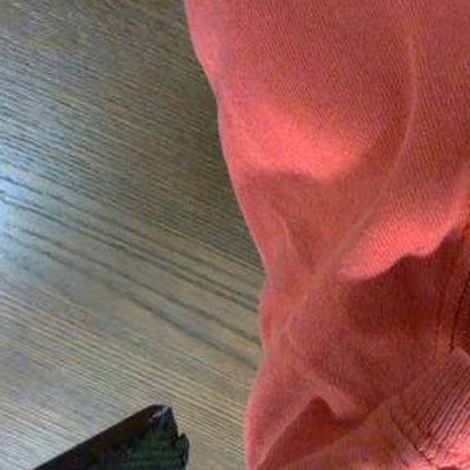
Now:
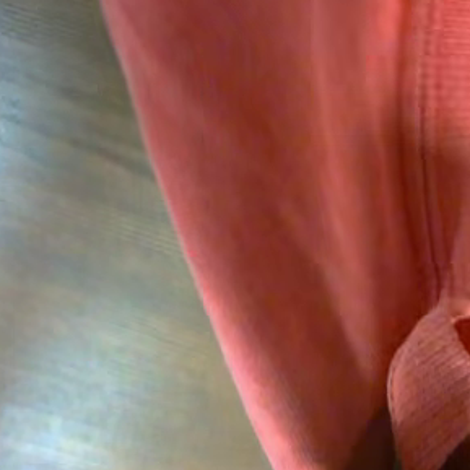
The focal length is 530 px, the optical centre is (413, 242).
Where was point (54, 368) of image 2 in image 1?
out of view
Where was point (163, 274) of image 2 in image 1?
hidden
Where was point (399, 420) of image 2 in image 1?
on the gripper
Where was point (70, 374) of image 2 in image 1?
out of view
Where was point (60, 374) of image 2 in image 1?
out of view
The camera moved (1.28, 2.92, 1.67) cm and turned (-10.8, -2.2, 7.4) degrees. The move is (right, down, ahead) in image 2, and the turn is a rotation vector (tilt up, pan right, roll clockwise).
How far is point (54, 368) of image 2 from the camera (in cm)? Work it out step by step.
Match in image 1: out of view, so can't triangulate
Depth by eye ≈ 23.2 cm
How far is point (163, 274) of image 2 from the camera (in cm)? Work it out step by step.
Match in image 1: hidden, so can't triangulate
Depth by eye ≈ 20.3 cm
